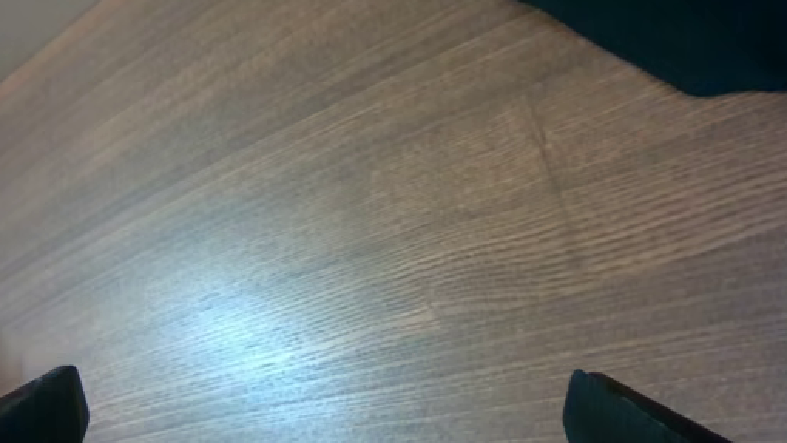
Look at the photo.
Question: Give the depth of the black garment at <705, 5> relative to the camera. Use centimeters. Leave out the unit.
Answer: 21.6

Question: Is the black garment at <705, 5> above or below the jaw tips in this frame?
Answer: above

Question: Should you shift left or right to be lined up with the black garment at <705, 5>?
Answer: right

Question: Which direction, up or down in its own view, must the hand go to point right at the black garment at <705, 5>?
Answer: up

